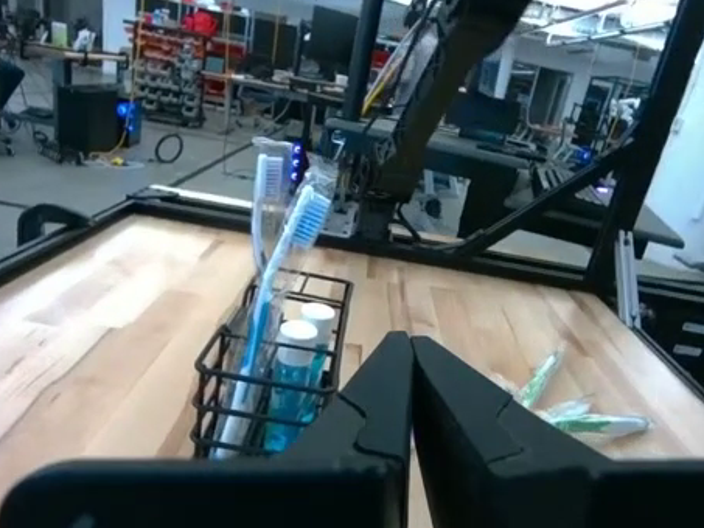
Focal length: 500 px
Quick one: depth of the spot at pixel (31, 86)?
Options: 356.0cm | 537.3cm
356.0cm
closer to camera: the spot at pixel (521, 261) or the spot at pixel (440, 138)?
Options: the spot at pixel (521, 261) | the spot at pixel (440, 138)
the spot at pixel (521, 261)
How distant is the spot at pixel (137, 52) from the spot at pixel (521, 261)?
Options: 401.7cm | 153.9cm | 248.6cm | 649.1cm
401.7cm
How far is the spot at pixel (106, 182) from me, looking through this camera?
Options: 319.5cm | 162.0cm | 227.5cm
319.5cm
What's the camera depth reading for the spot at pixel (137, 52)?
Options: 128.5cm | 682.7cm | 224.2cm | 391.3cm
391.3cm
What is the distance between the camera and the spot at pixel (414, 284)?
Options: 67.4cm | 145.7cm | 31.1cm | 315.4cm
67.4cm
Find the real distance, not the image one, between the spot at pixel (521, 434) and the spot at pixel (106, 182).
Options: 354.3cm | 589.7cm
354.3cm
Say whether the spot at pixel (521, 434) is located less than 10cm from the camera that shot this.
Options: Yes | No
Yes
